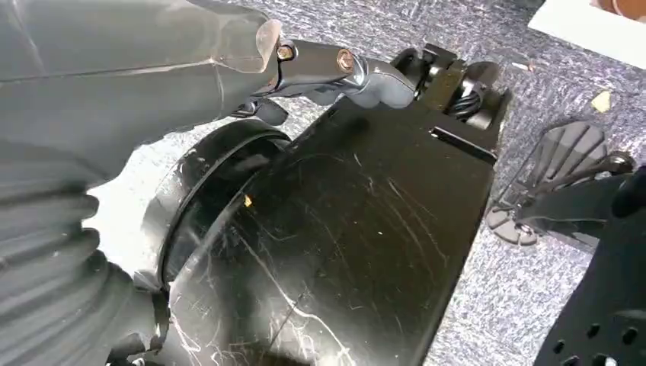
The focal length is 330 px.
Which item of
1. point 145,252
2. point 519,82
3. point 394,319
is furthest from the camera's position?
point 519,82

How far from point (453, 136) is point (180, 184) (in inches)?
4.02

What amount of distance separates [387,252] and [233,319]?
4.7cm

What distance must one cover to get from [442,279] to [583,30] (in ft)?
1.13

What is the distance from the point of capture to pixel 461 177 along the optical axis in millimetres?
115

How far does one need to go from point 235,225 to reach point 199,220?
0.059ft

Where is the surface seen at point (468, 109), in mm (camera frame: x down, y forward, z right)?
(-35, 151, 65)

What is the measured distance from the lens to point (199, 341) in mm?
88

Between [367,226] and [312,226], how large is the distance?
0.02 m

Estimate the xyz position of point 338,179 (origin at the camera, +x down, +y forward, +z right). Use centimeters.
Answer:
(-0.2, 10.8, 0.3)

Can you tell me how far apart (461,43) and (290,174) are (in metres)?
0.34

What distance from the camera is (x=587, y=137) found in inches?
13.15

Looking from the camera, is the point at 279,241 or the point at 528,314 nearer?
the point at 279,241

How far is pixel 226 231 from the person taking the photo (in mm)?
97

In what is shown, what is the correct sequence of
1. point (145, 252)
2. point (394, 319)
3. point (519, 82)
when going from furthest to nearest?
point (519, 82)
point (145, 252)
point (394, 319)

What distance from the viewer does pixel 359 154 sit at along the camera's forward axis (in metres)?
0.12

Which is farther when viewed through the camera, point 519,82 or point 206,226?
point 519,82

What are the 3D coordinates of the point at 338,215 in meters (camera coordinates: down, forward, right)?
(0.009, 0.101, 0.003)

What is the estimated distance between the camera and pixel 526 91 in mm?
351

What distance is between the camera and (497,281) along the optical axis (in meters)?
0.43

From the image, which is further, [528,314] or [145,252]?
[528,314]

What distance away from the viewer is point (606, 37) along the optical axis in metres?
0.30

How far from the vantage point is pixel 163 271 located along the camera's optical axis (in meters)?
0.11
